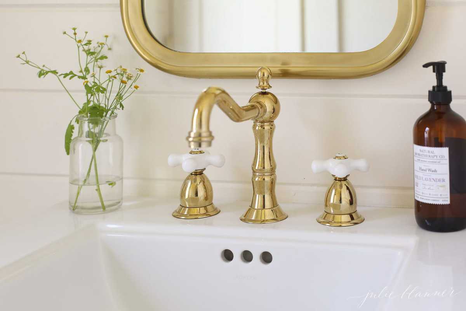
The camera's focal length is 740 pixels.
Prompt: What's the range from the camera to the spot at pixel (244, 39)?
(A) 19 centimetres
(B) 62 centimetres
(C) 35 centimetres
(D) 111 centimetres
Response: (D)

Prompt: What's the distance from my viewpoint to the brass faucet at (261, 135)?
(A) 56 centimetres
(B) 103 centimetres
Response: (B)

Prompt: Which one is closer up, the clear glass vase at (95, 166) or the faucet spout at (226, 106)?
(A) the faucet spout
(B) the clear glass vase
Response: (A)

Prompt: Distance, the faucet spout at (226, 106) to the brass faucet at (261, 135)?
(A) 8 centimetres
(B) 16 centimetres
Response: (B)

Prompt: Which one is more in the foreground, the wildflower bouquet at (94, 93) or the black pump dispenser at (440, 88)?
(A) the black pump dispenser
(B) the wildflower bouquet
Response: (A)

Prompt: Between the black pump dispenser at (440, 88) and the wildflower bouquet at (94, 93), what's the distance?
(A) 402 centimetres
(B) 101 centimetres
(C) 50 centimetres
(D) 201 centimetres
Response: (C)

